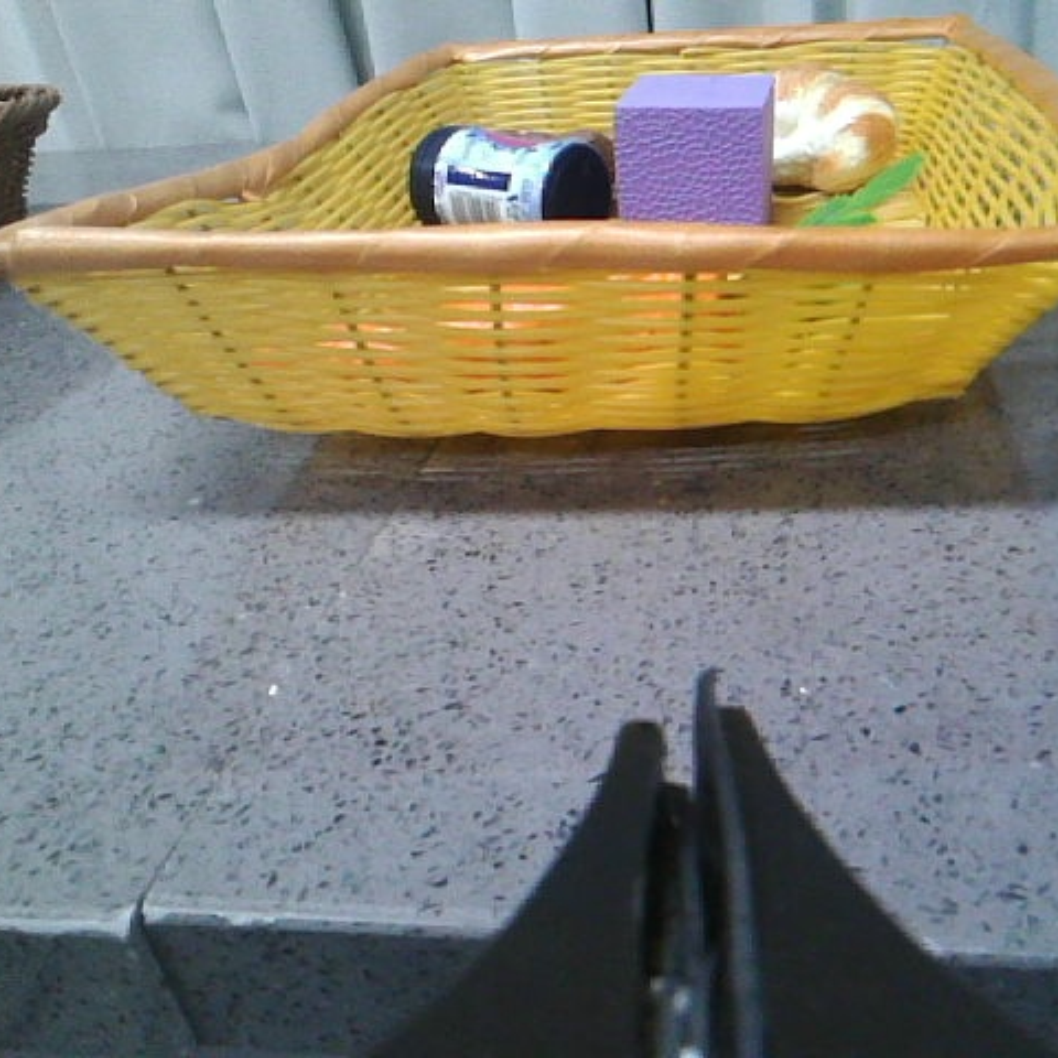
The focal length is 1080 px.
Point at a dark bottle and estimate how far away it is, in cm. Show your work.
Position in the image: (505, 177)
Opposite edges: (411, 175), (611, 175)
Size in pixels = 611 - 411 = 200 px
Real size ≈ 8.7 cm
Distance from the camera = focal length × real size / size in pixels = 1080 × 8.7 / 200 = 47.0 cm
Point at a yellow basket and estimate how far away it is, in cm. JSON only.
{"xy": [629, 333], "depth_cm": 26.3}
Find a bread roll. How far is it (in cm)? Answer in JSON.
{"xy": [832, 128], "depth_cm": 48.6}
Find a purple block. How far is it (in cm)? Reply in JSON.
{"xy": [695, 148], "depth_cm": 43.0}
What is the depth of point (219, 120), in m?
0.758
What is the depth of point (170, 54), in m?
0.736
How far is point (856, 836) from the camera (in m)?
0.195
